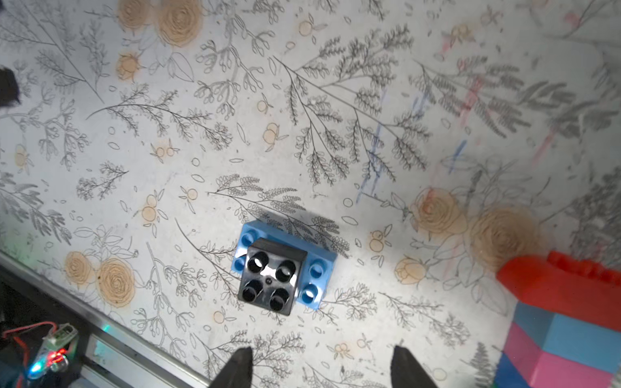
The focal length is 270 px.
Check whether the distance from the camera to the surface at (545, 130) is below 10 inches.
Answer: yes
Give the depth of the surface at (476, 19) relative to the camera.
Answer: Around 6.3 inches.
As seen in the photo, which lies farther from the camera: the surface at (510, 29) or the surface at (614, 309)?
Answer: It's the surface at (510, 29).
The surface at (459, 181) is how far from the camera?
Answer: Roughly 6.4 inches from the viewpoint.
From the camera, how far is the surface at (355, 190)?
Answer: That's 7.1 inches.
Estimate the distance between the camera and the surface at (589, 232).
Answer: Somewhere near 5.8 inches.
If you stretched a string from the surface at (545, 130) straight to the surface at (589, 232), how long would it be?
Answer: Straight line: 2.3 inches.
